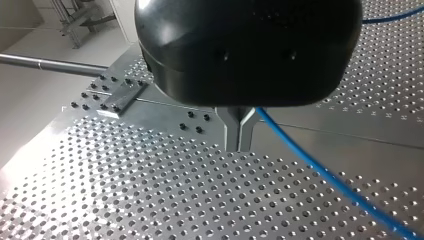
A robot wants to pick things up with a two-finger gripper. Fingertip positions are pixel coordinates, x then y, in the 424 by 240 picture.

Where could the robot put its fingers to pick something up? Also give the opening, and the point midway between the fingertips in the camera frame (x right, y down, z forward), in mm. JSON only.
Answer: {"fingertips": [[326, 227], [367, 200]], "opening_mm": 39, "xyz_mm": [96, 61, 221]}

